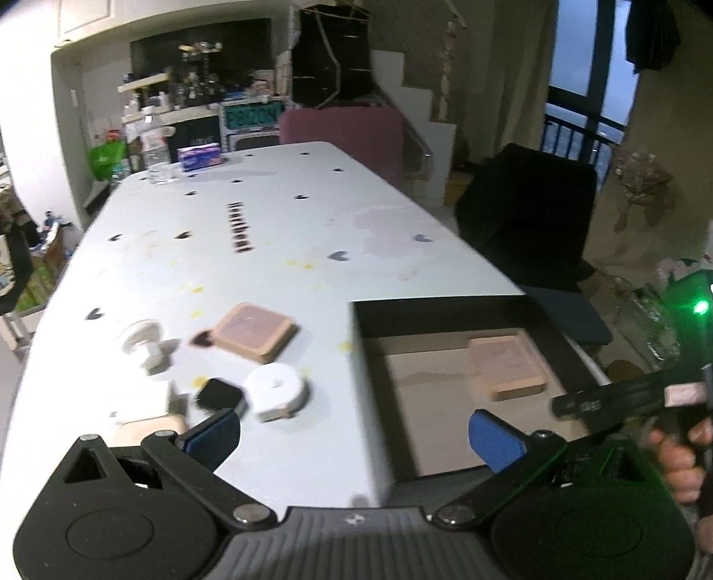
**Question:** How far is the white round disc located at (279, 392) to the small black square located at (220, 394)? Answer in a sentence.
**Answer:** A straight line from the white round disc located at (279, 392) to the small black square located at (220, 394) would be 5.4 centimeters long.

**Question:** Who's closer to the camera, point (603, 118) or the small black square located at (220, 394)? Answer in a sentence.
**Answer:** Of the two, point (603, 118) and the small black square located at (220, 394), the one nearest the camera is the small black square located at (220, 394).

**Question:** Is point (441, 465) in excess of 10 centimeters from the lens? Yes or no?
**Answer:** Yes.

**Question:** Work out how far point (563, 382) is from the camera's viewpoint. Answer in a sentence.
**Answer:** Point (563, 382) has a depth from the camera of 27.9 centimeters.

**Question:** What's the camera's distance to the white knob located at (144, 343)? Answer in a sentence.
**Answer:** From the lens, the white knob located at (144, 343) is about 30.3 centimeters away.

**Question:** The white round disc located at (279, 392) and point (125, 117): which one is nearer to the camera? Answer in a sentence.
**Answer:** Comparing the white round disc located at (279, 392) with point (125, 117), the nearer to the camera is the white round disc located at (279, 392).

